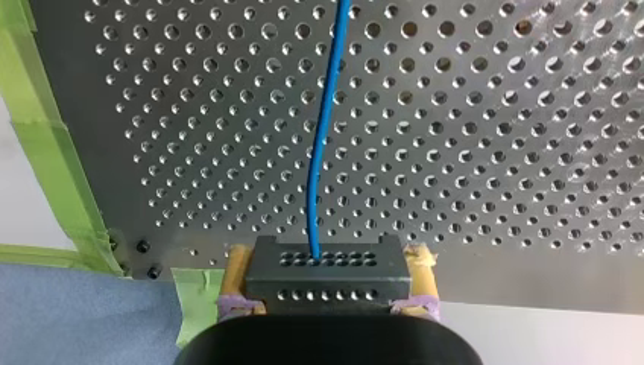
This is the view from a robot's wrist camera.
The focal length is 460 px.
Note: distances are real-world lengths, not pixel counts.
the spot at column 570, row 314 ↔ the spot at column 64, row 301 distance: 46.4 cm.
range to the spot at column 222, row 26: 26.7 cm.
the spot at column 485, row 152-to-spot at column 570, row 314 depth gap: 7.3 cm.
